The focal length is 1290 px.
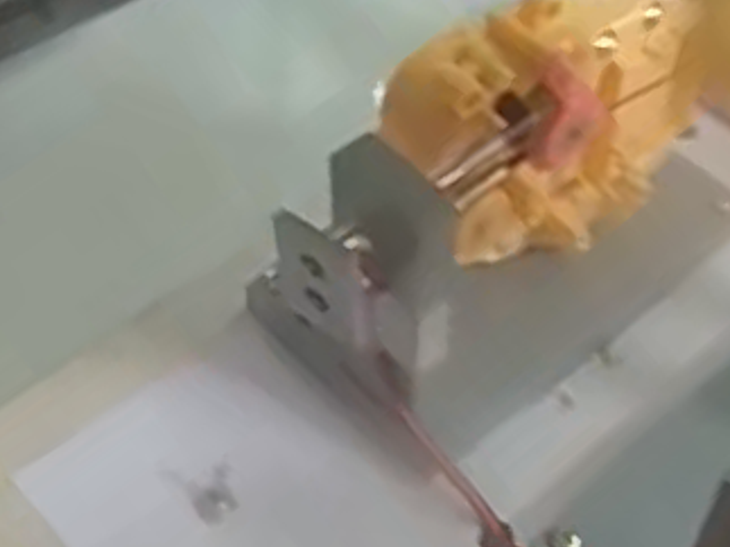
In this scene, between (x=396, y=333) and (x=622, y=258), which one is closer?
(x=396, y=333)

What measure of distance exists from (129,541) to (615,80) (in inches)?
6.07

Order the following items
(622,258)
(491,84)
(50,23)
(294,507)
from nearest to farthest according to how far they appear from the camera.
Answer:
(491,84) → (294,507) → (622,258) → (50,23)

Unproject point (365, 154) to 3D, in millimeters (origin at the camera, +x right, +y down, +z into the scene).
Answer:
(0, -24, 258)

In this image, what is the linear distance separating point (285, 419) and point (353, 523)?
32 mm

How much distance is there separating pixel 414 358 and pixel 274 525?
55 mm

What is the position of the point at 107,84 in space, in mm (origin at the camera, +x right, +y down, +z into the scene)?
(-101, -74, 515)

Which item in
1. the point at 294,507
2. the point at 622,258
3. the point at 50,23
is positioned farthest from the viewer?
the point at 50,23

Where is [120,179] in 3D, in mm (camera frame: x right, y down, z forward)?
(-98, -38, 528)

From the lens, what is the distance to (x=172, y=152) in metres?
0.539

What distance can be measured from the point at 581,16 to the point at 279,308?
0.342ft

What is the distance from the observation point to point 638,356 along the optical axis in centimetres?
32.7

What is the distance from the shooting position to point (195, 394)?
321 millimetres

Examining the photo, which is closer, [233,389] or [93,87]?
[233,389]

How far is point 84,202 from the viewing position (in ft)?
1.715

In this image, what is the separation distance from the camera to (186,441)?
313 millimetres

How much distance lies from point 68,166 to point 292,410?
0.764 feet

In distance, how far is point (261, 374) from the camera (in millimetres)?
324

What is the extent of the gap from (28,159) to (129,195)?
0.144ft

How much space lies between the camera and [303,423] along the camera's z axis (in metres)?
0.316

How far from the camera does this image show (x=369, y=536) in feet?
0.978

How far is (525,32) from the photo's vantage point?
284 millimetres
